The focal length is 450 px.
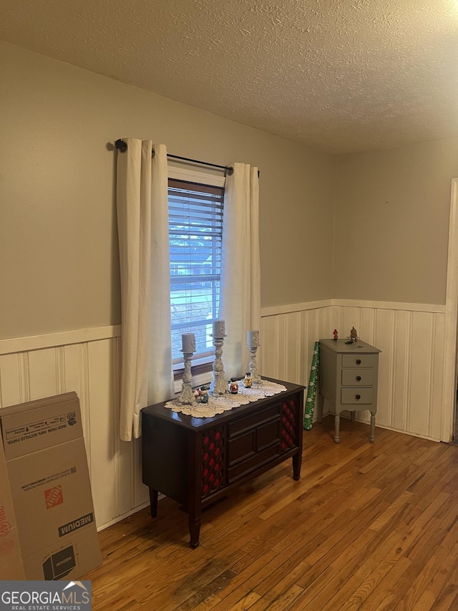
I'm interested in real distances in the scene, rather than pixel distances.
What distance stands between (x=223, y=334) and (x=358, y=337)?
5.96 feet

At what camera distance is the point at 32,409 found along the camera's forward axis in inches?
78.7

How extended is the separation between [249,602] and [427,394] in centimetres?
242

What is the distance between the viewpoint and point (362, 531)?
2.45 meters

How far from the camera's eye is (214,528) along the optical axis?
8.07 feet

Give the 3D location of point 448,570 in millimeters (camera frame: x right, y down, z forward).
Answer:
(1053, 1271, 2139)

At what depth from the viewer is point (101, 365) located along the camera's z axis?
240 cm

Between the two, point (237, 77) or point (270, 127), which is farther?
point (270, 127)

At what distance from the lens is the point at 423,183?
362 centimetres

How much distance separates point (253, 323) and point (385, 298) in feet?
4.63

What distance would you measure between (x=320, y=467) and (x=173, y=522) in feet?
3.88

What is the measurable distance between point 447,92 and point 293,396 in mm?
2024

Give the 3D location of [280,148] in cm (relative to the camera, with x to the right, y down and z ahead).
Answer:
(41, -123, 349)

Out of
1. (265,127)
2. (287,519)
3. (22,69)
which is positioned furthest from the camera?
(265,127)

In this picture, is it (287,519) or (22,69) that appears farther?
(287,519)

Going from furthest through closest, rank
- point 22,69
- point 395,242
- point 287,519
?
point 395,242, point 287,519, point 22,69

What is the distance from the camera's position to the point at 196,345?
9.78 ft

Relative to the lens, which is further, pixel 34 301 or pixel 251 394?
pixel 251 394

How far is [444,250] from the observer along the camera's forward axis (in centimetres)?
356

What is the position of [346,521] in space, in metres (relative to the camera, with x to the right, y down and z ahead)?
(0.67, 1.23, 2.54)

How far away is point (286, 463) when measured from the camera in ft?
10.8

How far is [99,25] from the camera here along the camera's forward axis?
1804 millimetres

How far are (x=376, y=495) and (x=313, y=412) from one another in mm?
1187
